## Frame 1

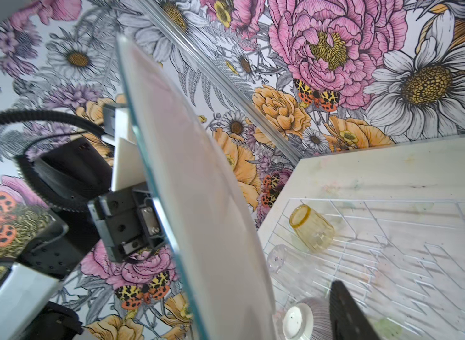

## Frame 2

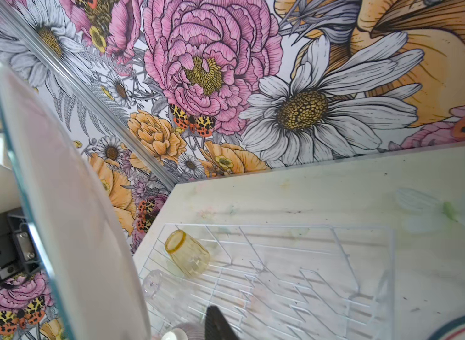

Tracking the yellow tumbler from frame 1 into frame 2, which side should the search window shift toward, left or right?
left
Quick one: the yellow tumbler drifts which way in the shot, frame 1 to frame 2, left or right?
left
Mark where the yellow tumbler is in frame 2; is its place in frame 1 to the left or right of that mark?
right
